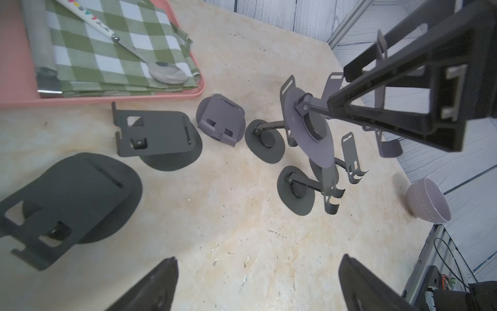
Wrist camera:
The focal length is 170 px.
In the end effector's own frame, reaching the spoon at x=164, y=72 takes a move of 12.6 centimeters left, 8.6 centimeters up and 21.1 centimeters forward.
